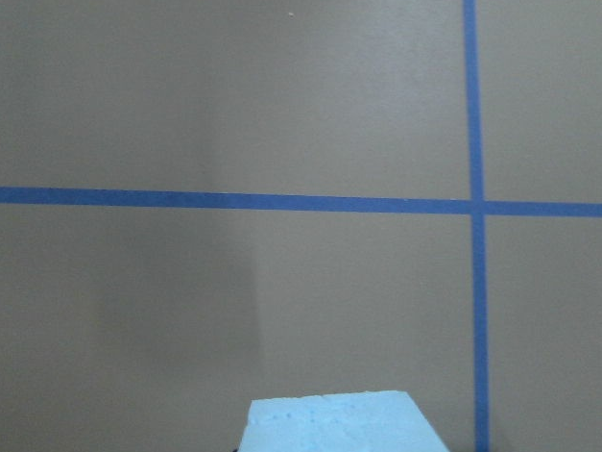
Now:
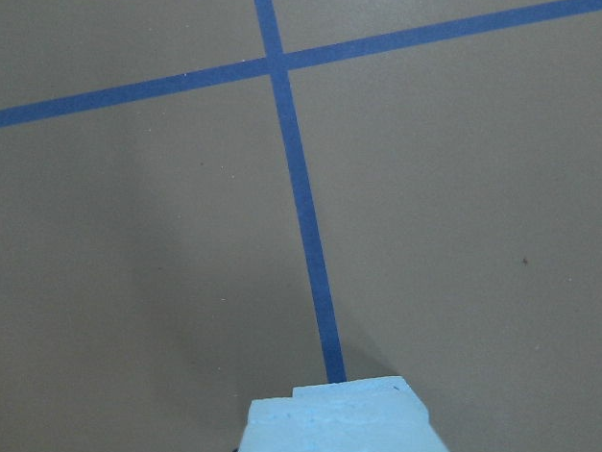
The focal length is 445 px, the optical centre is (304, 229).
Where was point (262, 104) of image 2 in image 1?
[461, 238]
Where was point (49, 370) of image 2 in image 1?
hidden
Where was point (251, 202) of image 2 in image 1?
[440, 317]
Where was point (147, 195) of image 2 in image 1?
[358, 295]
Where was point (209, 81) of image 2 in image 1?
[423, 209]
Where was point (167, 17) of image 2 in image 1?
[398, 149]
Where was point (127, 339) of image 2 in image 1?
hidden
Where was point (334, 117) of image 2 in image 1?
[514, 261]
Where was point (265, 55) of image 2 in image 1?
[469, 198]
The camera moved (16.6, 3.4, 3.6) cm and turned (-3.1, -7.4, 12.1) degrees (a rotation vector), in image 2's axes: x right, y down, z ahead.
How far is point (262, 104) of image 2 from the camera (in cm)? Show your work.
In image 1: (461, 238)
Lens distortion: small
Corrected for the turn = (461, 238) rotated by (3.1, 7.4, -12.1) degrees = (525, 173)
Parallax in x = 525 − 262 = 263 px
Pixels from centre = 525 − 304 = 221 px
Depth = (focal length × move right − pixels from centre × move ahead) ÷ parallax = (445 × 16.6 − 221 × 3.6) ÷ 263 = (7387 − 795.6) ÷ 263 = 6591.4 ÷ 263 = 25.1 cm
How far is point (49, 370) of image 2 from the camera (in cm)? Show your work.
In image 1: hidden, so can't triangulate
Estimated depth ≈ 24.3 cm
